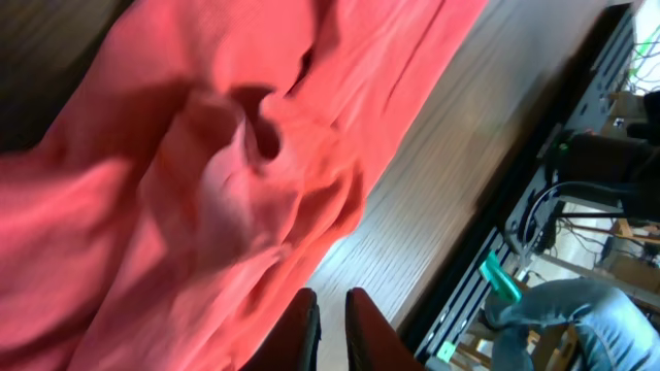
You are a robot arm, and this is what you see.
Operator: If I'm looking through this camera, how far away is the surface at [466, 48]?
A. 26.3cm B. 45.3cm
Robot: A
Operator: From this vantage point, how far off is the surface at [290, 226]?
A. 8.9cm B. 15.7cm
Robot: B
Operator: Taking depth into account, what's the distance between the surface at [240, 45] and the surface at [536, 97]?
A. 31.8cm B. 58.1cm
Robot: A
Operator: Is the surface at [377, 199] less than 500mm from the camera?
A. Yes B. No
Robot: A
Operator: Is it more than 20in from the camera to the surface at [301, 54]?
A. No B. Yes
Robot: A
